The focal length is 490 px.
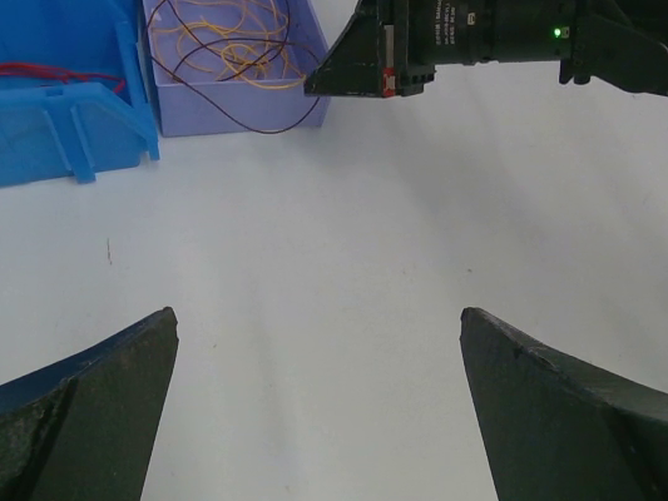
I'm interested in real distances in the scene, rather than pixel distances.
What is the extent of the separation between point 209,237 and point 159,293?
0.224 feet

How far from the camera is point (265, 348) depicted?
1.335ft

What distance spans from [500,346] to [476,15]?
0.280m

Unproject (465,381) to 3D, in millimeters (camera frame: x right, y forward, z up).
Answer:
(117, 436, -117)

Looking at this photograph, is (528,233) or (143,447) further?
(528,233)

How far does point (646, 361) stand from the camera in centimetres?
49.0

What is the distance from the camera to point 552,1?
0.305 meters

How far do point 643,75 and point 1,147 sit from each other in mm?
444

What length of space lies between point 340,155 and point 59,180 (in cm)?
26.9

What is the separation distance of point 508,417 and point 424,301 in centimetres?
35.4

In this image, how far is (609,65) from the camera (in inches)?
11.62

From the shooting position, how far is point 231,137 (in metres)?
0.496

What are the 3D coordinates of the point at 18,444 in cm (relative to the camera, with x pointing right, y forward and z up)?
(-4.7, 7.0, -2.9)

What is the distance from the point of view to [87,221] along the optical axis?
1.379ft

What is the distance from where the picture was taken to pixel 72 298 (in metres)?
0.388

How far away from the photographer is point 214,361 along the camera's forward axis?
0.393m

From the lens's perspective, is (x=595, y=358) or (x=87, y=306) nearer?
(x=87, y=306)

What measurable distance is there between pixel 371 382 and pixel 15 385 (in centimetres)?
35.1

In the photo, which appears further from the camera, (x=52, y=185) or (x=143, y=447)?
(x=52, y=185)

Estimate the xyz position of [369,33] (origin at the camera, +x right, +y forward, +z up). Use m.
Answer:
(0.026, 0.366, 0.162)

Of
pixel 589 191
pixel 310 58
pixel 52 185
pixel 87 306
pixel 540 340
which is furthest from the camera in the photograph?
pixel 589 191

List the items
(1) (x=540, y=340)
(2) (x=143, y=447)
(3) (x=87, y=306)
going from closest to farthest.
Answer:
(2) (x=143, y=447)
(3) (x=87, y=306)
(1) (x=540, y=340)

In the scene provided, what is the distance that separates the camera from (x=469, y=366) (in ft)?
0.465
